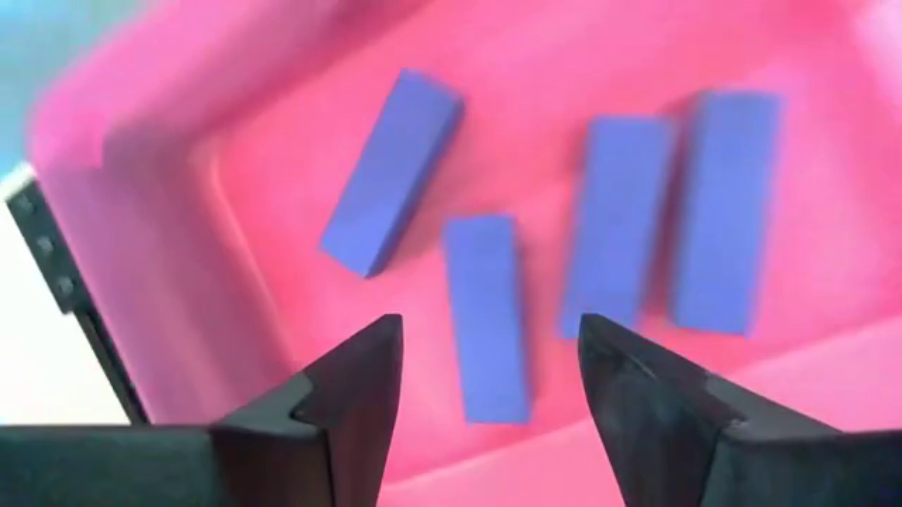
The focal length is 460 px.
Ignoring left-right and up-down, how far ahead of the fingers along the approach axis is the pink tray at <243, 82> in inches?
3.2 inches.
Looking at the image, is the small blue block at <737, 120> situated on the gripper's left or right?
Right.
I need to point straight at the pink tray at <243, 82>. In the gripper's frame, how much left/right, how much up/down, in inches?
3.5 inches to the left, then 2.3 inches up.
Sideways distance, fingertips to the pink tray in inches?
3.5 inches to the left.
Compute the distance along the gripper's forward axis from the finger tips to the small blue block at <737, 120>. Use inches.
1.8 inches.
